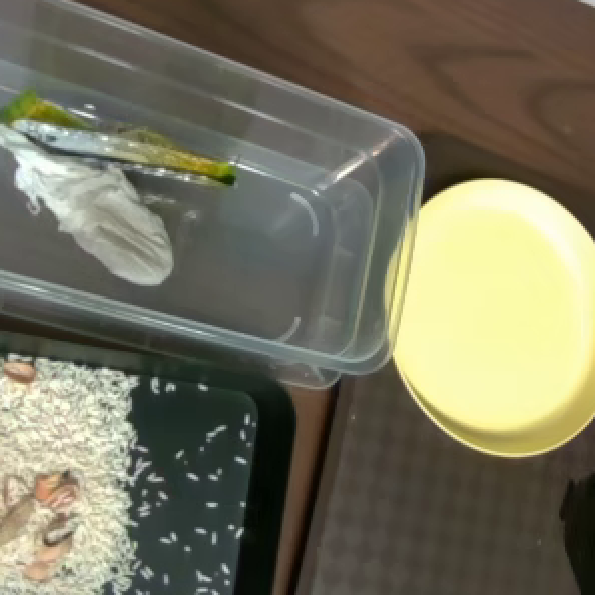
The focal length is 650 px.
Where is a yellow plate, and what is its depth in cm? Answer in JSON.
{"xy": [507, 345], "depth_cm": 45.1}
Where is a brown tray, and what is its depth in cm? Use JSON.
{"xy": [435, 561], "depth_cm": 41.1}
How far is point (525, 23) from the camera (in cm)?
50.9
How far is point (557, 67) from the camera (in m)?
0.512
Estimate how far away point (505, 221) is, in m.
0.466
